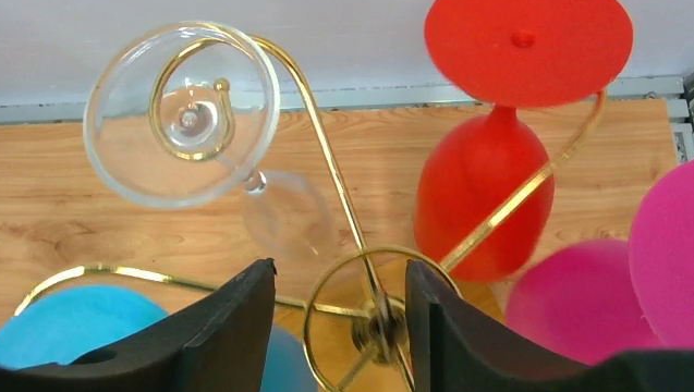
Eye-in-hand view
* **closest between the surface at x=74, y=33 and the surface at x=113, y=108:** the surface at x=113, y=108
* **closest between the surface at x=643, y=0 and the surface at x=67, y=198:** the surface at x=643, y=0
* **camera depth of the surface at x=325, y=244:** 49.6 cm
